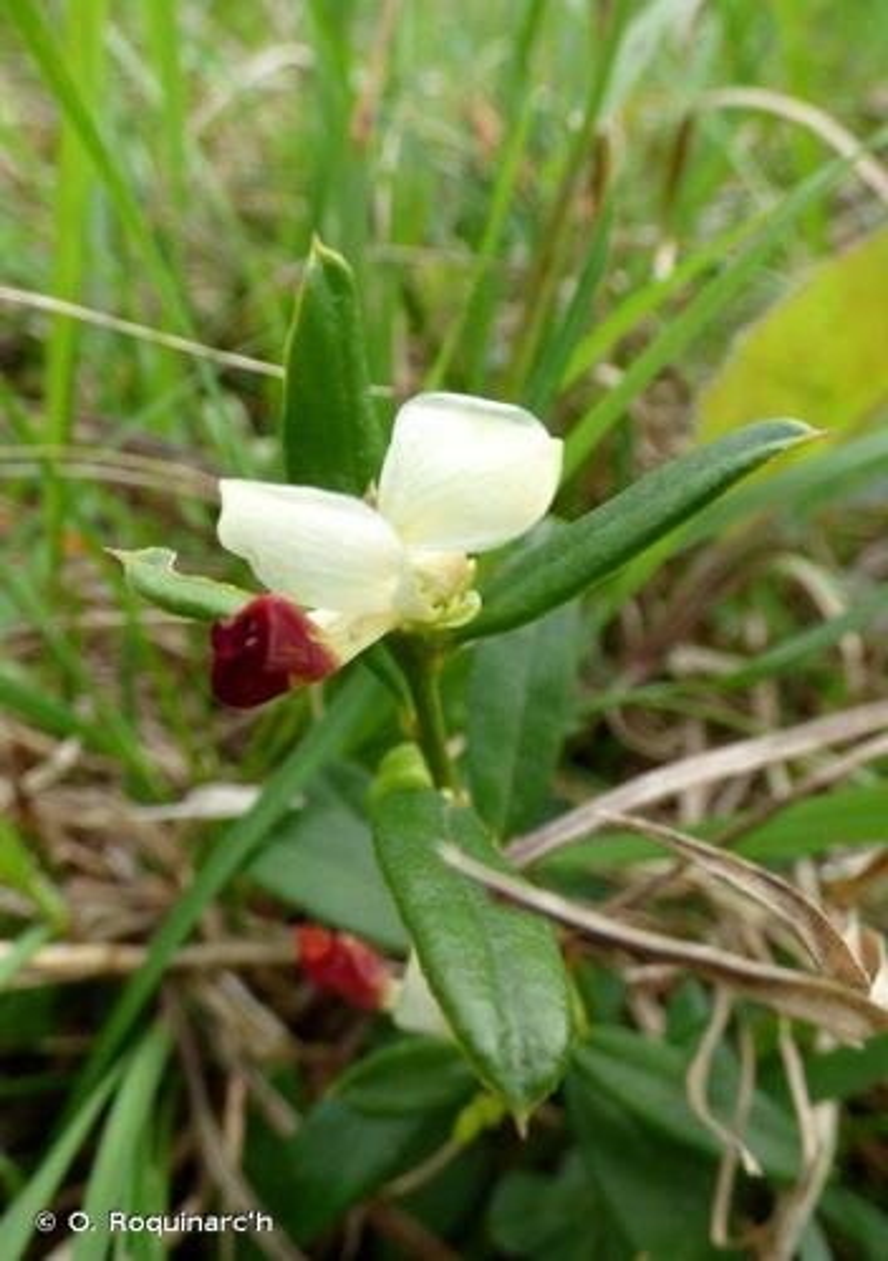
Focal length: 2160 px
The segment joining the crimson flower part at (266, 654) and the green leaf at (624, 525) has a length of 0.9 inches.
From where the picture was taken, the crimson flower part at (266, 654) is about 4.2 inches away.
Measured from the camera, the point at (316, 513) is 4.3 inches away.
Going straight from the green stem at (427, 709) to the white flower at (407, 523) covers 0.7 inches.
